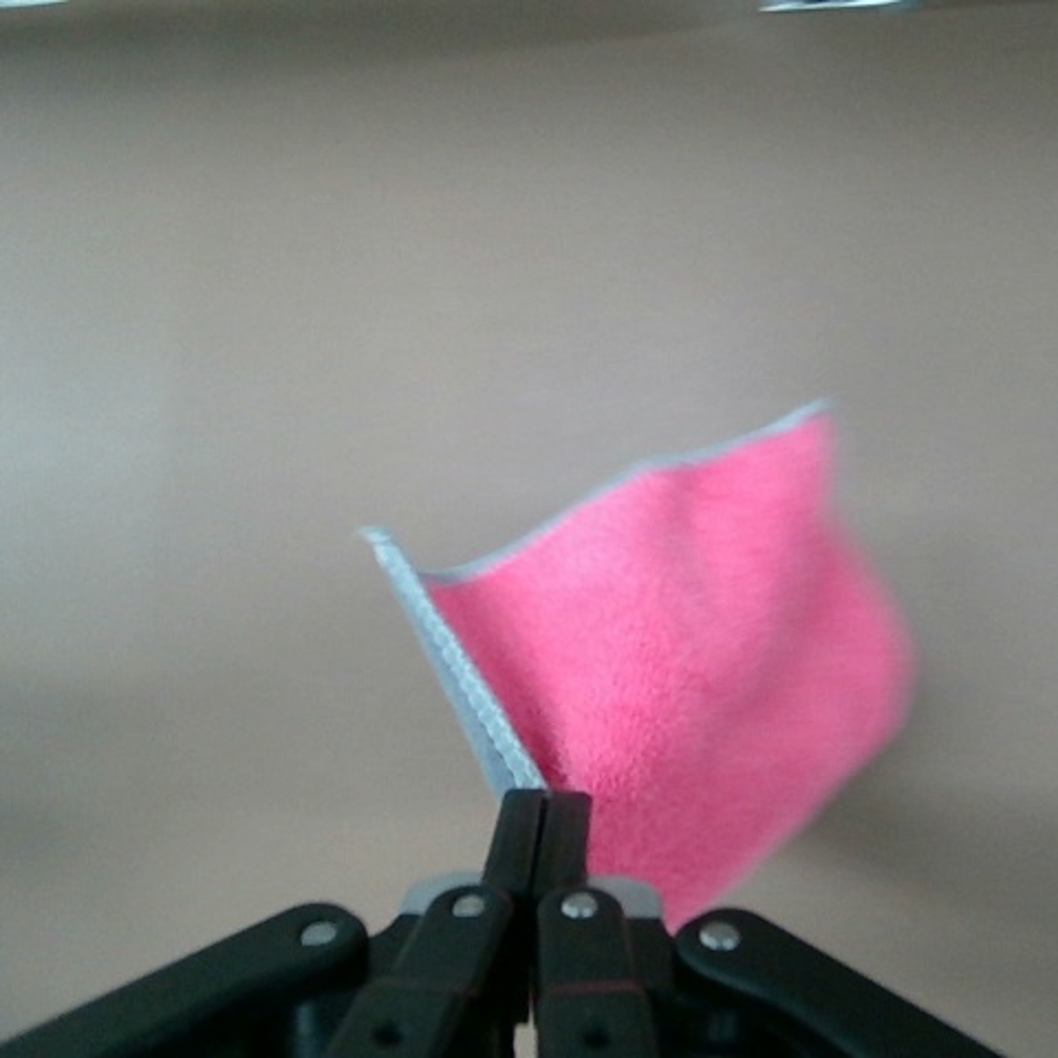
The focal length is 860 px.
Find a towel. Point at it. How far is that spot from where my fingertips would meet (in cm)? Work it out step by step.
Where the fingertips would meet: pixel (551, 843), depth ~ 16.4 cm
Towel: pixel (686, 651), depth ~ 21.5 cm
Ahead = object depth - fingertip depth = 21.5 - 16.4 = 5.1 cm
Right of the fingertips ~ 3.1 cm
Down from the fingertips ~ -3.0 cm
Distance = sqrt(ahead**2 + right**2 + down**2) = sqrt(5.1**2 + 3.1**2 + (-3.0)**2) = 6.7 cm
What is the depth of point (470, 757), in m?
0.515
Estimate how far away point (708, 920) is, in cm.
11.3
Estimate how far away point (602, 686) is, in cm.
20.1
